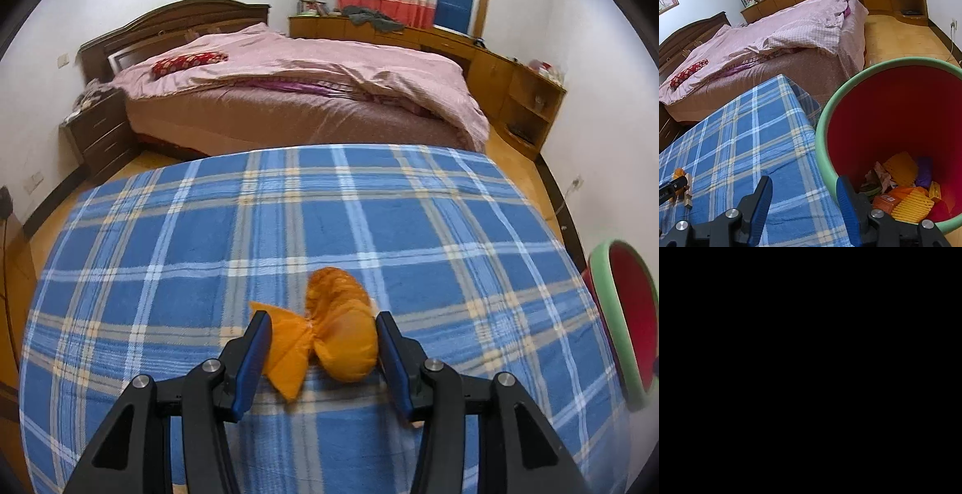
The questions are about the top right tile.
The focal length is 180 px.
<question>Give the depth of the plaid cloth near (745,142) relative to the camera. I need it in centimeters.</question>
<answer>Approximately 28.3cm</answer>
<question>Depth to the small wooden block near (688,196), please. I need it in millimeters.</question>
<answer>Approximately 234mm</answer>
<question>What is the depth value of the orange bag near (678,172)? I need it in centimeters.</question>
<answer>Approximately 25.6cm</answer>
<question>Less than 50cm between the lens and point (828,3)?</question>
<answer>No</answer>
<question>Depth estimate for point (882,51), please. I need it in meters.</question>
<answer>Approximately 1.463m</answer>
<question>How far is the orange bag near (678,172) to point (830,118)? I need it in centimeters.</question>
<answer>Approximately 29.2cm</answer>
